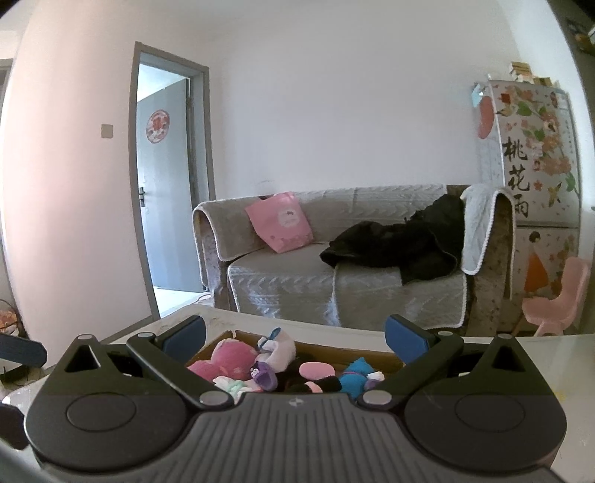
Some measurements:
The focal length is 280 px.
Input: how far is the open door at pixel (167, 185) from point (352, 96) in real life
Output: 5.5 ft
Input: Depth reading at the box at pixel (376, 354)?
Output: 1.2 ft
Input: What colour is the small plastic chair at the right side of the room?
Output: Pink
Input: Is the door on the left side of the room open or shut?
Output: The door is open.
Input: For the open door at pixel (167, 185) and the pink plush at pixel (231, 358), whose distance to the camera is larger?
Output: The open door
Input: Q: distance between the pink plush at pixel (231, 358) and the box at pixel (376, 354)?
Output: 0.7 ft
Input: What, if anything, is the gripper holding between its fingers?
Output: The gripper does not appear to be holding anything.
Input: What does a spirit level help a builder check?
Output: It helps check whether a surface is perfectly horizontal or vertical.
